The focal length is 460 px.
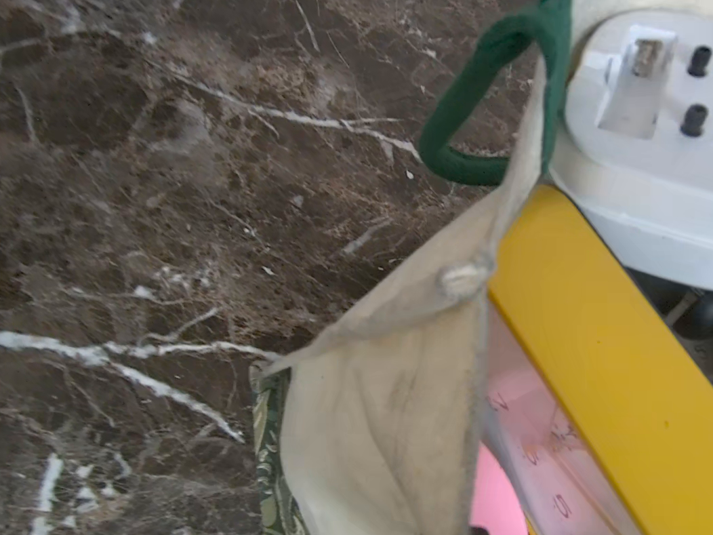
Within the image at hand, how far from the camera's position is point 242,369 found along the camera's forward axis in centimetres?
29.3

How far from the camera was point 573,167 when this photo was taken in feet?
0.449

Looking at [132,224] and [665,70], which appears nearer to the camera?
[665,70]

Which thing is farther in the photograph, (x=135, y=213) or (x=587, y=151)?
(x=135, y=213)

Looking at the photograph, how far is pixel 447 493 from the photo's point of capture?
3.02 inches

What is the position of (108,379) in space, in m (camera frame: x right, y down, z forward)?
(-0.134, 0.060, 0.285)

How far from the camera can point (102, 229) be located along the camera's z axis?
1.009 feet

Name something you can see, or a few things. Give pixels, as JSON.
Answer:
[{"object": "green straps", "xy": [458, 102]}]

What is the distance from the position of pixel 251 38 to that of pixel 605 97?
0.285 m

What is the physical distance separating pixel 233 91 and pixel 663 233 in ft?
0.970

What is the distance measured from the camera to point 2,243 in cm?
30.0

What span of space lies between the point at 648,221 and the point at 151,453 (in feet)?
0.897

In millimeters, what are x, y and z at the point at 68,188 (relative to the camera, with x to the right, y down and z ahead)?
(-164, -42, 313)

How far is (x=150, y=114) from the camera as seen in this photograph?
1.088ft

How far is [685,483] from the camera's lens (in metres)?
0.105

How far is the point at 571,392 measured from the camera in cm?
11.7

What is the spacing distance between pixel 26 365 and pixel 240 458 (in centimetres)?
12.0

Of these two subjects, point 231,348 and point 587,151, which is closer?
point 587,151
